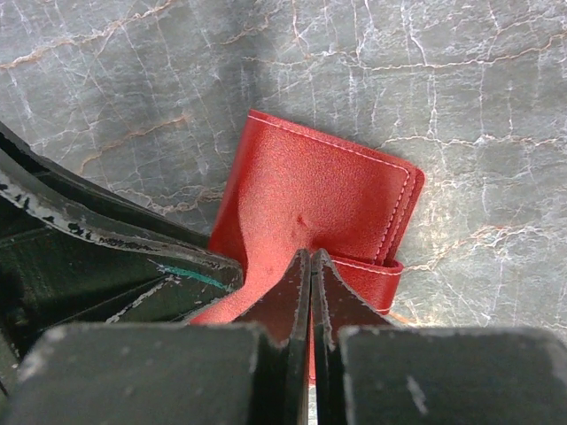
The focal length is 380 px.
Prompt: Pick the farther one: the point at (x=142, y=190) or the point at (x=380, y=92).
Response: The point at (x=142, y=190).

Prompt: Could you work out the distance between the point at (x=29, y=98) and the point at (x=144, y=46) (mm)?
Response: Roughly 65 millimeters.

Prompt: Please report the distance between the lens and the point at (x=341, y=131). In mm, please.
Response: Roughly 164 millimeters.

